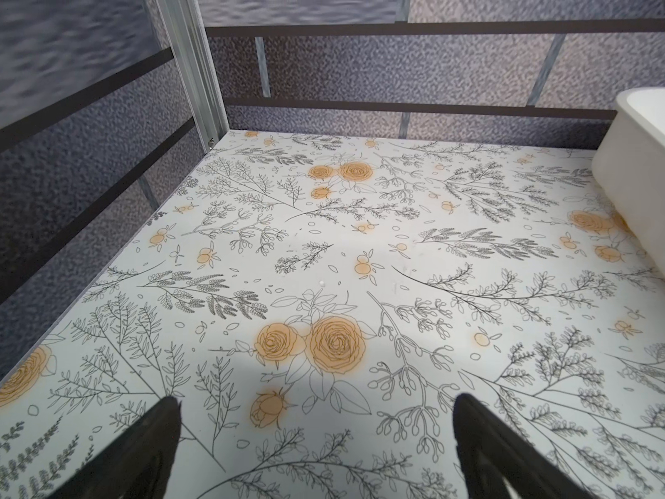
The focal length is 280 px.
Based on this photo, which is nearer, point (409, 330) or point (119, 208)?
point (409, 330)

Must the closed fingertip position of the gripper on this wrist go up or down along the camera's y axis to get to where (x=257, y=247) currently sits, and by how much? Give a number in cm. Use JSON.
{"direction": "up", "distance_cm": 5.2}

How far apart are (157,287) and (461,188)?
30.5 cm

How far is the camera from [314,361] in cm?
18.4

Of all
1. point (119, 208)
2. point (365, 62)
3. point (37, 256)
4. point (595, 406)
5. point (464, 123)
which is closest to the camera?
point (595, 406)

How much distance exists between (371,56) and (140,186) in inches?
12.63

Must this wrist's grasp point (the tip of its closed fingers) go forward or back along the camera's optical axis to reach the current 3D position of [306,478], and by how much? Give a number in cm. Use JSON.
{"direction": "forward", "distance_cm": 4.8}

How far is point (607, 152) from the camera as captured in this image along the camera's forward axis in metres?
0.277

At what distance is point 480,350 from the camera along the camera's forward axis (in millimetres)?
191

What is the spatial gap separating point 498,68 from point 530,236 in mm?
207

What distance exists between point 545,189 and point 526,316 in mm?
160

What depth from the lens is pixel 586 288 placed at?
0.222 meters

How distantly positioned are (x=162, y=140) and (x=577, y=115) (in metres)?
0.521

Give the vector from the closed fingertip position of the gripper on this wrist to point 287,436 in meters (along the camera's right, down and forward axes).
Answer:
(-0.019, 0.048, 0.060)

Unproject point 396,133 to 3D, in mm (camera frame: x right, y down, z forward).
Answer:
(91, -157, 411)

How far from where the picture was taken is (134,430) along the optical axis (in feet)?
0.245

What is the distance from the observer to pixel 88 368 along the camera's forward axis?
0.581ft

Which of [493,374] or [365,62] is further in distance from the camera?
[365,62]

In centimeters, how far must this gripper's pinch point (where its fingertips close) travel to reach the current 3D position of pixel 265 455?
8.2

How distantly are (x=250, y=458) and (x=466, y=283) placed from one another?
18.5 cm

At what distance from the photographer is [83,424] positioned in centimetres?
15.6

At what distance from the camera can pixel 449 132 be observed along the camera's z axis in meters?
0.400

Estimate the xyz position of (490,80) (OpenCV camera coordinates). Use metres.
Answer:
(0.189, -0.191, 0.352)

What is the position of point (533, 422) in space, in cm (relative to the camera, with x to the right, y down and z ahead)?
(11.0, 8.9, 16.4)

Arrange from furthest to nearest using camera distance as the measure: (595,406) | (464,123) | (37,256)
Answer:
1. (464,123)
2. (37,256)
3. (595,406)

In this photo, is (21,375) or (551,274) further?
(551,274)

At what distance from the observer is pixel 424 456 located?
0.498ft
